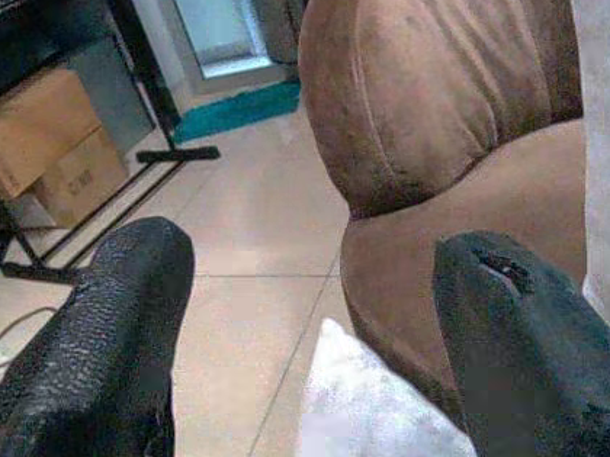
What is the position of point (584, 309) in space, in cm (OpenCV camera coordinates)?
(3.3, 0.9, 7.2)

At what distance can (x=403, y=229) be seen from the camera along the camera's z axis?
2.301 ft

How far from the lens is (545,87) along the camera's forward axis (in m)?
0.801

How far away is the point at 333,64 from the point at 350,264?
0.236 meters

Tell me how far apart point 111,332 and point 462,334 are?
52mm

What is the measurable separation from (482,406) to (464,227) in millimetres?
589

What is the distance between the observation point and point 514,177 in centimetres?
71.1

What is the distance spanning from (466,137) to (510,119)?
83 mm

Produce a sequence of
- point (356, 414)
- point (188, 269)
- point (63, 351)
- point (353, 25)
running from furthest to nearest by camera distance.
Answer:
point (353, 25) → point (356, 414) → point (188, 269) → point (63, 351)

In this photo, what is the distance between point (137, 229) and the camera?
0.309ft

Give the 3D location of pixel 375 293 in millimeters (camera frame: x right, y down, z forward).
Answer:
(76, 70, 652)

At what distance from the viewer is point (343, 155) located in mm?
709

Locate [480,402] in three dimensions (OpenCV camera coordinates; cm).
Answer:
(2.4, 2.4, 8.3)

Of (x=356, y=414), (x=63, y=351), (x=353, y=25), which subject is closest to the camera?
(x=63, y=351)

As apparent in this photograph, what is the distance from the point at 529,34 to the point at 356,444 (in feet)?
1.824

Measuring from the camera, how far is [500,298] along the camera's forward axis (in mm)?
82

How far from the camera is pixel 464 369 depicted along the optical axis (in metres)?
0.090

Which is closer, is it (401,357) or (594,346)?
(594,346)

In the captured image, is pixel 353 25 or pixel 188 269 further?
pixel 353 25

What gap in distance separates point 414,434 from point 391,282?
17.8 cm

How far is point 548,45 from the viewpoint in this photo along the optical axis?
778mm

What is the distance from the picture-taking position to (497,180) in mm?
724

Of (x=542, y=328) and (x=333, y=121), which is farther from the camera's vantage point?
(x=333, y=121)
